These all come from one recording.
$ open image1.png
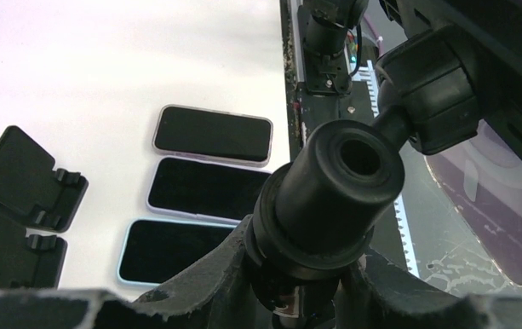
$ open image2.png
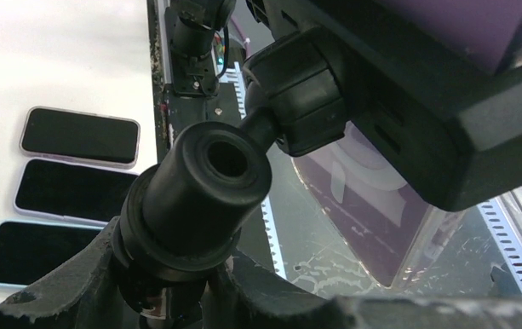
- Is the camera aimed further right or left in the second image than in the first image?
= right
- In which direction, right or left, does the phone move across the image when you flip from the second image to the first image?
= right
